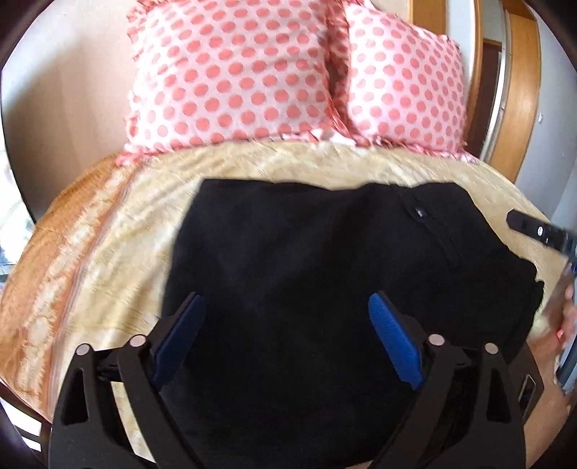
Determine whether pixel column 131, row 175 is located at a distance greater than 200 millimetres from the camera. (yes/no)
Yes
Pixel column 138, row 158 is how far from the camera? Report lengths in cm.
36.7 centimetres
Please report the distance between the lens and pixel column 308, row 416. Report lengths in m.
0.095 metres
